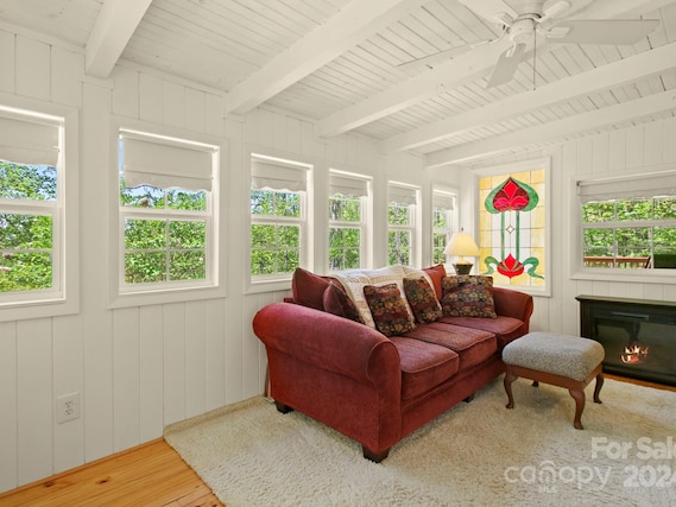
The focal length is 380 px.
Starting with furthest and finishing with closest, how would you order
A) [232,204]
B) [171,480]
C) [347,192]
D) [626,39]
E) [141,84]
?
[347,192], [232,204], [141,84], [171,480], [626,39]

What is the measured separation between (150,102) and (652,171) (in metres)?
4.38

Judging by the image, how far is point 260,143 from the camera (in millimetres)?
2970

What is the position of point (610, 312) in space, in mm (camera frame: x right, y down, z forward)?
(2563, 560, 3573)

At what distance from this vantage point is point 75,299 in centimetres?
209

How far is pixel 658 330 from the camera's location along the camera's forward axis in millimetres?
3340

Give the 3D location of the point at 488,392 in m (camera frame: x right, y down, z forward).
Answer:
(1.22, 1.13, 3.07)

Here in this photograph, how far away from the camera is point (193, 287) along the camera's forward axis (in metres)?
2.60

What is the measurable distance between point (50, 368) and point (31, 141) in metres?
1.23

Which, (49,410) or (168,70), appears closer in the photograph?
(49,410)

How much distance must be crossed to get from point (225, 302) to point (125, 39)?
1695 millimetres

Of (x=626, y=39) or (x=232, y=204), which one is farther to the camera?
(x=232, y=204)

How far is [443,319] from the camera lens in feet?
11.0

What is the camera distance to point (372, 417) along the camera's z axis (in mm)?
2043

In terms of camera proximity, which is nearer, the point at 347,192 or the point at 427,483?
the point at 427,483

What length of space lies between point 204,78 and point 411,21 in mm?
1402

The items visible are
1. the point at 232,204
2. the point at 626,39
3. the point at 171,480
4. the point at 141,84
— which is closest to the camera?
the point at 626,39

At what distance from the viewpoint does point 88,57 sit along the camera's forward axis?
2072 mm

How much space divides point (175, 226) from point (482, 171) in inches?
151

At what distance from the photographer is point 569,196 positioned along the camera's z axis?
161 inches

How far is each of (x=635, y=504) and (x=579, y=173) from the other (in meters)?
3.25

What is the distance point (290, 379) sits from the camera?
8.45 ft

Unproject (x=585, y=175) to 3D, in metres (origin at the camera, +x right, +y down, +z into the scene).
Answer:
(2.60, -0.83, 3.99)
